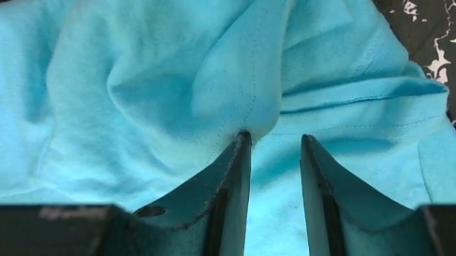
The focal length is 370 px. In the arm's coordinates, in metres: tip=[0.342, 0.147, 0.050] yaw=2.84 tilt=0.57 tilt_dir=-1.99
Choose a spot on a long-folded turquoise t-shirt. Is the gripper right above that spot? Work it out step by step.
Long-folded turquoise t-shirt: at (222, 24)
Spot straight below the gripper: (273, 137)
Error right in the picture: about -0.019 m
Error up in the picture: about 0.047 m
Picture right, in the arm's axes = (cos(yaw), sin(yaw)) = (cos(2.84), sin(2.84)) = (-0.955, 0.297)
Picture up, in the arm's axes = (-sin(yaw), cos(yaw)) = (-0.297, -0.955)
Move = error right * picture right + error up * picture up = -0.019 * (-0.955, 0.297) + 0.047 * (-0.297, -0.955) = (0.004, -0.051) m
Target = tip + move = (0.342, 0.147) + (0.004, -0.051) = (0.346, 0.096) m
Length of the move = sqrt(0.004^2 + (-0.051)^2) = 0.051 m
Lined up (within 0.02 m)? 0.051 >= 0.02, so no
